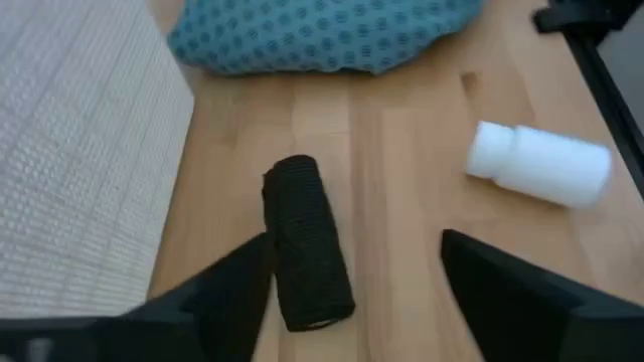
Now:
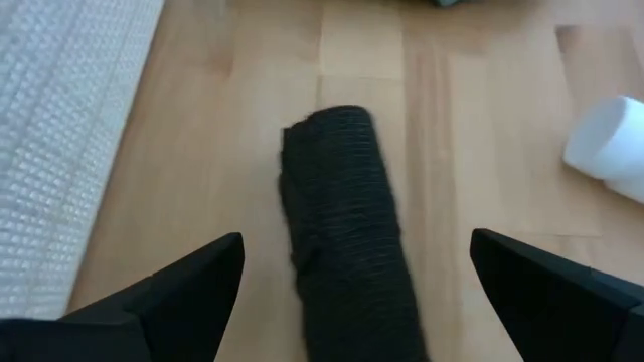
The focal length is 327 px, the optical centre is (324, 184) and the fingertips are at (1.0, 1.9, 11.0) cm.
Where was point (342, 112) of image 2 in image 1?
[294, 159]
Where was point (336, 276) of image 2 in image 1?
[288, 253]
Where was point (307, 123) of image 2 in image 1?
[274, 169]
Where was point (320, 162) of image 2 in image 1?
[279, 191]
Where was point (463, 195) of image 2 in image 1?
[392, 203]
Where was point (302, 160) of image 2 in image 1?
[270, 192]
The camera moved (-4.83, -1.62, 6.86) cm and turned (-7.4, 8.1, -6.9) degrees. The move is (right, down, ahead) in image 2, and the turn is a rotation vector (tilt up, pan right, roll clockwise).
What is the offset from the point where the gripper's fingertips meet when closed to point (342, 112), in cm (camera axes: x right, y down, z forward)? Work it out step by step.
In image 1: (294, 159)
Lens distortion: small
With the camera's turn undone = (294, 159) rotated by (7.4, -8.1, 6.9) degrees = (251, 108)
Parallax in x = 251 − 342 = -91 px
Pixels from centre = 251 − 324 = -73 px
Depth = (focal length × move right − pixels from centre × move ahead) ÷ parallax = (327 × (-4.83) − (-73) × 6.86) ÷ (-91) = (-1579.41 − (-500.78)) ÷ (-91) = -1078.63 ÷ (-91) = 11.9 cm
Right of the camera = (x − centre x) × depth ÷ focal length = (342 − 324) × 11.9 ÷ 327 = 0.7 cm
Down from the camera = (y − centre y) × depth ÷ focal length = (112 − 184) × 11.9 ÷ 327 = -2.6 cm
Offset = (right, down, depth) − fingertips = (0.7, -2.6, 11.9) − (1.0, 1.9, 11.0) = (-0.3, -4.5, 0.9) cm
Between the fingers? no
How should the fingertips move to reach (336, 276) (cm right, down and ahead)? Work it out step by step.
In image 1: (288, 253)
Lens distortion: small
With the camera's turn undone = (288, 253) rotated by (7.4, -8.1, 6.9) degrees = (236, 203)
Parallax in x = 236 − 336 = -100 px
Pixels from centre = 236 − 324 = -88 px
Depth = (focal length × move right − pixels from centre × move ahead) ÷ parallax = (327 × (-4.83) − (-88) × 6.86) ÷ (-100) = (-1579.41 − (-603.68)) ÷ (-100) = -975.73 ÷ (-100) = 9.8 cm
Right of the camera = (x − centre x) × depth ÷ focal length = (336 − 324) × 9.8 ÷ 327 = 0.4 cm
Down from the camera = (y − centre y) × depth ÷ focal length = (276 − 184) × 9.8 ÷ 327 = 2.8 cm
Offset = (right, down, depth) − fingertips = (0.4, 2.8, 9.8) − (1.0, 1.9, 11.0) = (-0.6, 0.9, -1.2) cm
Between the fingers? yes
